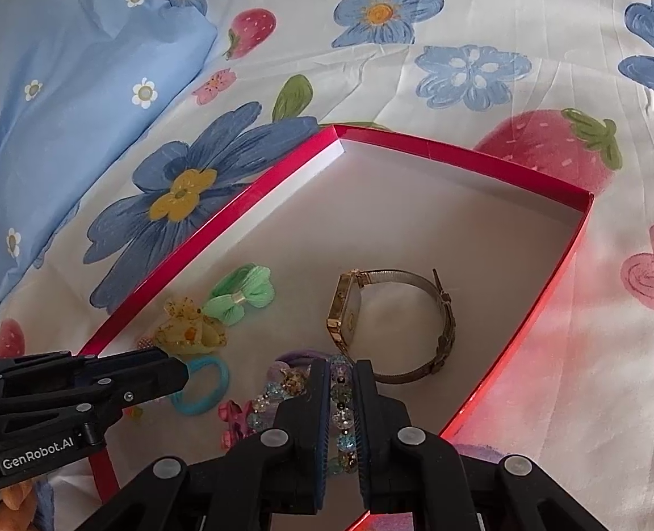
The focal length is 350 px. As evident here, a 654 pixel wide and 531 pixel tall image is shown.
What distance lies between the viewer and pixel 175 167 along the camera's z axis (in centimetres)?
37.5

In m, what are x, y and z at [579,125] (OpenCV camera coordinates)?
(0.188, -0.108, 0.197)

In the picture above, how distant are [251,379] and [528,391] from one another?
5.37 inches

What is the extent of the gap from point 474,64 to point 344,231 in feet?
0.719

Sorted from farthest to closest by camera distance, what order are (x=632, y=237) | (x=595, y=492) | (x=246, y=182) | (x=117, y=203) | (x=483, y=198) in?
(x=117, y=203) > (x=246, y=182) > (x=483, y=198) > (x=632, y=237) > (x=595, y=492)

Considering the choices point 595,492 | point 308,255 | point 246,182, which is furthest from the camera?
point 246,182

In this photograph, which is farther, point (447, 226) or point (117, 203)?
point (117, 203)

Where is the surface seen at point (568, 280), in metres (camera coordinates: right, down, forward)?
(0.121, 0.006, 0.145)

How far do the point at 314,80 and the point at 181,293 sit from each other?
273mm

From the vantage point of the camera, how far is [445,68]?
0.286m

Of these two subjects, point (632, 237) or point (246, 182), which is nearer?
point (632, 237)

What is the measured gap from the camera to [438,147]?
8.35 inches

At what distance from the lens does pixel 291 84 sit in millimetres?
374

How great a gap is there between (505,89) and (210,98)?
390 mm

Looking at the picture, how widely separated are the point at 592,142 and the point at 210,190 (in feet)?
1.067

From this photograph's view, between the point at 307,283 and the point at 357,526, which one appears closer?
the point at 357,526

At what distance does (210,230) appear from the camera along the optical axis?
250 millimetres

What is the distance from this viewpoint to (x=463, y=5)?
29.7cm

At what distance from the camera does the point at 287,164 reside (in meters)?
0.268

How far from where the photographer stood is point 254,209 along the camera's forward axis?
0.265 m

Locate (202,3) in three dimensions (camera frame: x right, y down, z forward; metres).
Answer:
(-0.235, -0.491, 0.486)

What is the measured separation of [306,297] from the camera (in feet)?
0.660

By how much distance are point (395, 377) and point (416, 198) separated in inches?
4.76
